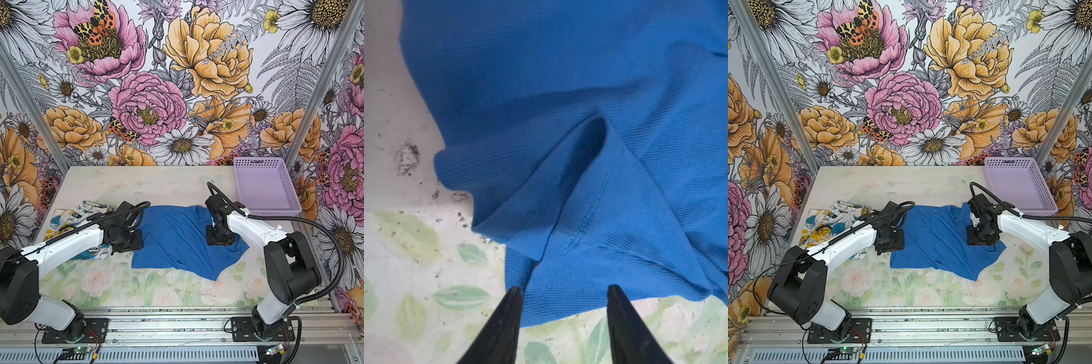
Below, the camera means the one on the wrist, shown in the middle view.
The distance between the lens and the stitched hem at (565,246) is 133 mm.
